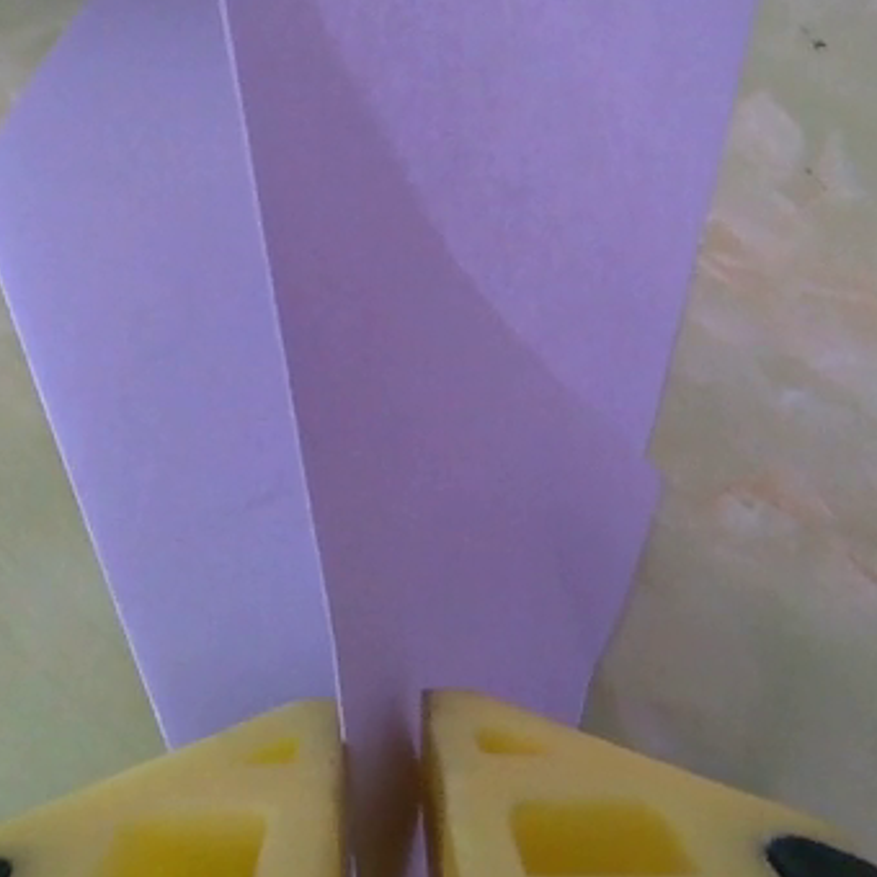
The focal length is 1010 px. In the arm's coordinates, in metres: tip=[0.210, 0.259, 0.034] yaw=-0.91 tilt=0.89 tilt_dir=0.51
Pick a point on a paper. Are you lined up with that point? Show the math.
Paper: at (341, 230)
Going straight down, the gripper lands at: (387, 740)
Gap right in the picture ≈ -0.002 m
Gap up in the picture ≈ 0.065 m
Picture right, in the arm's axes = (cos(yaw), sin(yaw)) = (cos(-0.91), sin(-0.91)) = (0.614, -0.790)
Picture up, in the arm's axes = (-sin(yaw), cos(yaw)) = (0.790, 0.614)
Move = gap right * picture right + gap up * picture up = -0.002 * (0.614, -0.790) + 0.065 * (0.790, 0.614) = (0.050, 0.041) m
New position = tip + move = (0.210, 0.259) + (0.050, 0.041) = (0.260, 0.300) m
Distance to move = sqrt(0.050^2 + 0.041^2) = 0.065 m
Lined up (within 0.02 m)? 0.065 >= 0.02, so no
